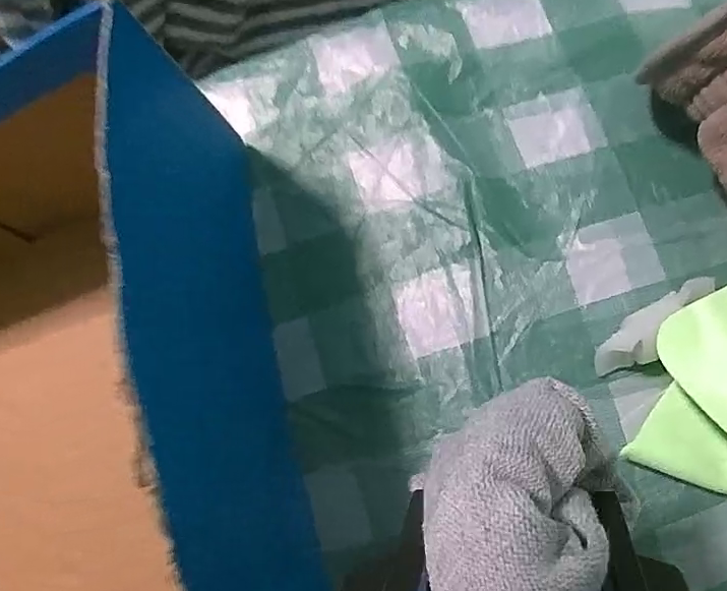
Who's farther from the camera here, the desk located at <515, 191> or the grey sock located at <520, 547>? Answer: desk
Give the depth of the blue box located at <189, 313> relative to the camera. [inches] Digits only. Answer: 6.9
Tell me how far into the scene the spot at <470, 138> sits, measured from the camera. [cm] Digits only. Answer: 24.7
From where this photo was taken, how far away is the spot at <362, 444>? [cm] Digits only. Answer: 23.1
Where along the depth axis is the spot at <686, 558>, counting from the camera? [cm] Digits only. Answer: 19.2
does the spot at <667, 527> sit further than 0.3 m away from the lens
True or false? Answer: false
